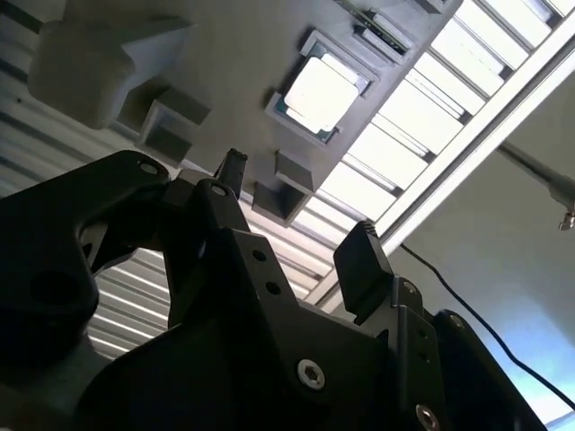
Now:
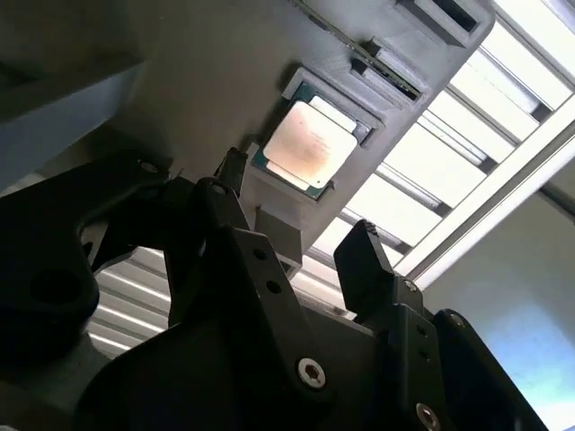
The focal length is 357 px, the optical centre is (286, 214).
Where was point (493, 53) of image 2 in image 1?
[465, 22]
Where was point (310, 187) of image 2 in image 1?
[320, 130]
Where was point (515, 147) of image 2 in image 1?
[485, 102]
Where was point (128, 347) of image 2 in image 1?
[158, 285]
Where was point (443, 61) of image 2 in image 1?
[425, 27]
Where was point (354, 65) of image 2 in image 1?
[356, 29]
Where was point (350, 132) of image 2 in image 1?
[353, 83]
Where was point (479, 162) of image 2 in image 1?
[458, 116]
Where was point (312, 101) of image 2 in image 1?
[323, 57]
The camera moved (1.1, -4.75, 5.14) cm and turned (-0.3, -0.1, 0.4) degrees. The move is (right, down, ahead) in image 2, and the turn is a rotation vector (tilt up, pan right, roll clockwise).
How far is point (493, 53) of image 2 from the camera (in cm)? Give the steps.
Match in image 1: (465, 22)
Lens distortion: small
Corrected for the turn = (465, 22) rotated by (0.3, 0.1, -0.4) degrees = (465, 18)
Disparity in y = 18 - 53 = -35 px
Pixels from centre = 18 - 214 = -196 px
Depth = (focal length * move down - pixels from centre * move ahead) / disparity = (357 * (-4.75) - (-196) * 5.14) / (-35) = (-1695.75 - (-1007.44)) / (-35) = -688.31 / (-35) = 19.7 cm
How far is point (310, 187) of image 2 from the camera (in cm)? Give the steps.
Match in image 1: (320, 130)
Lens distortion: small
Corrected for the turn = (320, 130) rotated by (0.3, 0.1, -0.4) degrees = (320, 128)
Disparity in y = 128 - 187 = -59 px
Pixels from centre = 128 - 214 = -86 px
Depth = (focal length * move down - pixels from centre * move ahead) / disparity = (357 * (-4.75) - (-86) * 5.14) / (-59) = (-1695.75 - (-442.04)) / (-59) = -1253.71 / (-59) = 21.2 cm
